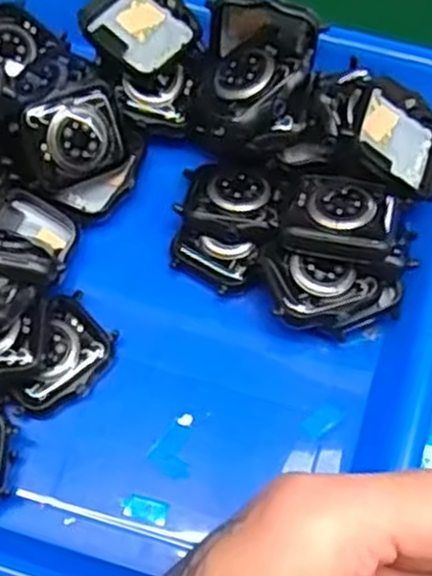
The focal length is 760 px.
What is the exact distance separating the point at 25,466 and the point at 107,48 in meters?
0.17

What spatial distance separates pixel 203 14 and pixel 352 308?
0.13 meters

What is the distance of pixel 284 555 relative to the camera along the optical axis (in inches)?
6.34

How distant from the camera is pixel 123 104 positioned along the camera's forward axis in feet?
1.05

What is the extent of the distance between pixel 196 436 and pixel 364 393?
2.61 inches

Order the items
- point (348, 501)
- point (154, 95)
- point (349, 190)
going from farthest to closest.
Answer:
point (154, 95) > point (349, 190) > point (348, 501)

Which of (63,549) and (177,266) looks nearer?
(63,549)

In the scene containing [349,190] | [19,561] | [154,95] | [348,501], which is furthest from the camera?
[154,95]

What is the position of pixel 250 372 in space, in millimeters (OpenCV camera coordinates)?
(13, 33, 293)

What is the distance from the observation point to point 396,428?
265 mm

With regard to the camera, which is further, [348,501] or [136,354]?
[136,354]

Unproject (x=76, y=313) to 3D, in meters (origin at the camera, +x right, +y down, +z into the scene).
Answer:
(-0.054, 0.010, 0.293)

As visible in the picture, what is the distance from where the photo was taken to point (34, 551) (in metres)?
0.27

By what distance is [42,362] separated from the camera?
0.28 m

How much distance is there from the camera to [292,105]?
1.004 ft

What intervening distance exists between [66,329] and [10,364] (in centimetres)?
2.8

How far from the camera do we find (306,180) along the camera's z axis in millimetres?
301

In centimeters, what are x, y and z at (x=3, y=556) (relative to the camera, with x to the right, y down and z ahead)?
(-7.7, 9.7, 26.4)

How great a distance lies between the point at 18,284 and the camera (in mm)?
278

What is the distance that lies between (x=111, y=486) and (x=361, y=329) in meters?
0.11

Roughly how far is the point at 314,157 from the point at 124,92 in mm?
83

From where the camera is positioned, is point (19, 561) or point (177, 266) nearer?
point (19, 561)

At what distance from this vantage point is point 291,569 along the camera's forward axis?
0.16 m
